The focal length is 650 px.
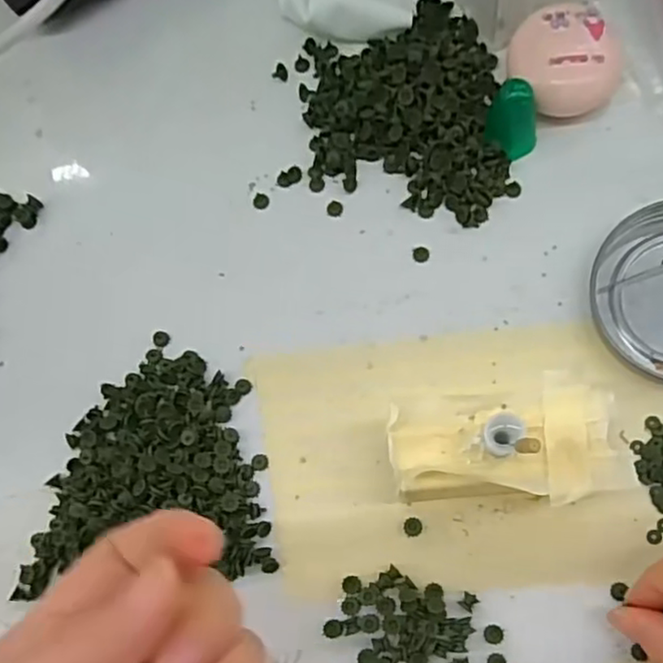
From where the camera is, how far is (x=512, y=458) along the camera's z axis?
0.757ft

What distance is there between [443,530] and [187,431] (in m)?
0.11

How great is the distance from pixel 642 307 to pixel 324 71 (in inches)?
7.18

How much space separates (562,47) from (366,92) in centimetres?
8.5

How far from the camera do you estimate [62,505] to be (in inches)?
10.96

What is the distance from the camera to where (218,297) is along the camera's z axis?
30.9cm

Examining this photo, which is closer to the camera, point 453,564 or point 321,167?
point 453,564

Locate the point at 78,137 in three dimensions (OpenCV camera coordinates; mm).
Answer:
(-117, -85, 348)

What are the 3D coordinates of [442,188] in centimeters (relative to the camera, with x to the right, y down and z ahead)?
(5.1, -5.9, 30.7)

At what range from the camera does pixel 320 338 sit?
0.969 ft

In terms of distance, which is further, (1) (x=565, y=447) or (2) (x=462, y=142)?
(2) (x=462, y=142)

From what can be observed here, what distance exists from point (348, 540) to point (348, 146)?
0.580ft

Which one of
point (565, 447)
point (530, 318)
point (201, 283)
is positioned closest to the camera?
point (565, 447)

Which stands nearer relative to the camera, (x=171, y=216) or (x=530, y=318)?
(x=530, y=318)

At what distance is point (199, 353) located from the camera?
0.30 meters

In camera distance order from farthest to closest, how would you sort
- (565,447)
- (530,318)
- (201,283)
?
(201,283), (530,318), (565,447)

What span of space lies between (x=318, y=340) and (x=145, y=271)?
8.7 cm

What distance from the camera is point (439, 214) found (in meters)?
0.31

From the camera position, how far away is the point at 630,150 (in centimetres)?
30.1

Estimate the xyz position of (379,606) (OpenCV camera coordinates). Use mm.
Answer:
(19, 110, 243)

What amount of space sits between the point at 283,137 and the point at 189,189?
1.96 inches

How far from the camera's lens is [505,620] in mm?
238

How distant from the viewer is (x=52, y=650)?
0.14 metres
